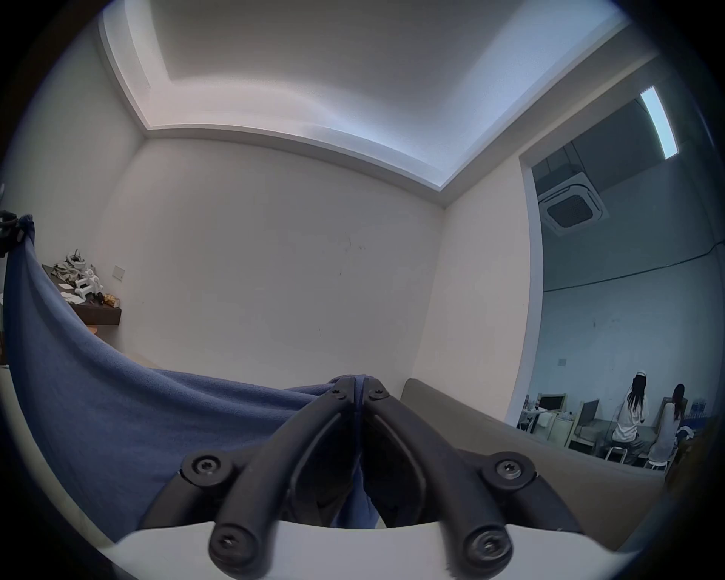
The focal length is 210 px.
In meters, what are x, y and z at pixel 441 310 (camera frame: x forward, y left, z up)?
(1.303, -0.506, -0.127)

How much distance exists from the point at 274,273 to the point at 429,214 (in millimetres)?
1257

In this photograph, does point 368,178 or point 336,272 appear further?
point 368,178

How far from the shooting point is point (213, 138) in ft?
4.065

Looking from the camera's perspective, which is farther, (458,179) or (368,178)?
(368,178)

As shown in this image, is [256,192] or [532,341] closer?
[532,341]

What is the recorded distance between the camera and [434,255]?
1562mm

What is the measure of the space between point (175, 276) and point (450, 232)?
2.011m

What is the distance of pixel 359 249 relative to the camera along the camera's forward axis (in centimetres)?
143.3

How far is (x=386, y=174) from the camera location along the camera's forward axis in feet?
4.826

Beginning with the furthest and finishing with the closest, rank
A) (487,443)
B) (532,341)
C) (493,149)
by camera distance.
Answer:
(493,149), (532,341), (487,443)

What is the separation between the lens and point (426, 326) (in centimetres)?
143.3

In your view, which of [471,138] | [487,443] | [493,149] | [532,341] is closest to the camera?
[487,443]

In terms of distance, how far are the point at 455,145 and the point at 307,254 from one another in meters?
1.403

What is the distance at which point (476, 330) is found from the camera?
3.080 feet

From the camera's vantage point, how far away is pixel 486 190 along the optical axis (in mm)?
1128

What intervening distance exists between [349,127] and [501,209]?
131.2cm

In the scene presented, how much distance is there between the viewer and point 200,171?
1.226 meters

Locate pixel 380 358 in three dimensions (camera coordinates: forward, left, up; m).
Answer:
(1.361, -0.114, -0.449)

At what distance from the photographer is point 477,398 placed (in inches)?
30.46

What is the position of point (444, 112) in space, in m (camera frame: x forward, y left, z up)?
(1.077, -0.566, 1.235)

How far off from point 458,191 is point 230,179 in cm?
173.4

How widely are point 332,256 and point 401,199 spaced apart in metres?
0.727
